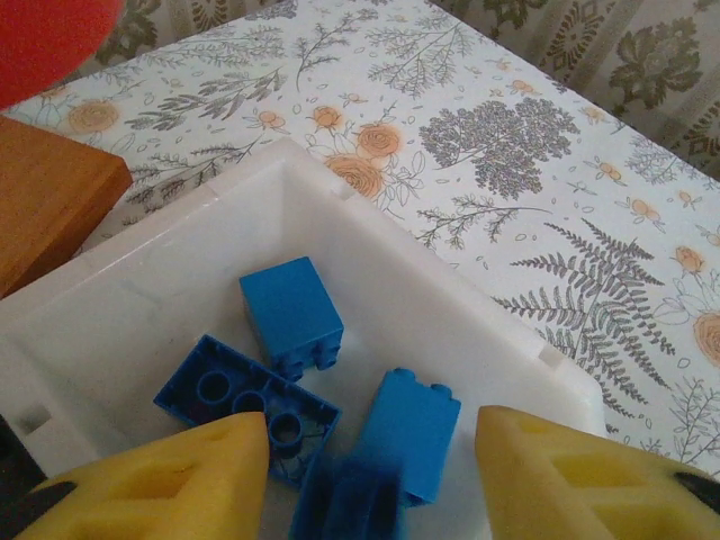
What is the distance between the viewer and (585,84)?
1.323 ft

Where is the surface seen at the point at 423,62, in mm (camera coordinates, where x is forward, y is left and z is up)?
(344, -47, 164)

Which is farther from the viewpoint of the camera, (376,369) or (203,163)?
(203,163)

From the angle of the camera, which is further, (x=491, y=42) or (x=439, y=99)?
(x=491, y=42)

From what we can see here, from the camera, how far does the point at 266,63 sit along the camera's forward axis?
314 millimetres

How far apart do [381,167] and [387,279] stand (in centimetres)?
13.4

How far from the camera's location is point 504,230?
10.48 inches

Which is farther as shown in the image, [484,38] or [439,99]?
[484,38]

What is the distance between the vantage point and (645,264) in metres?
0.27

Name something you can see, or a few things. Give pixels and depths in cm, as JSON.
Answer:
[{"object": "blurred blue lego", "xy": [343, 501], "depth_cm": 13.9}]

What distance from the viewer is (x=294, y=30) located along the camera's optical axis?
340mm

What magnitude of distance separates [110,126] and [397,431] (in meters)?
0.24

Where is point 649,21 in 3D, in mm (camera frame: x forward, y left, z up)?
(341, -225, 196)

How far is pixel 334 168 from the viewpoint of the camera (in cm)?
27.1

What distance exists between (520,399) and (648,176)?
0.818 ft

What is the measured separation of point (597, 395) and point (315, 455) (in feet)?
0.31

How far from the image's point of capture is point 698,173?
12.72 inches

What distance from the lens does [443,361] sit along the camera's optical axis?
6.67 inches
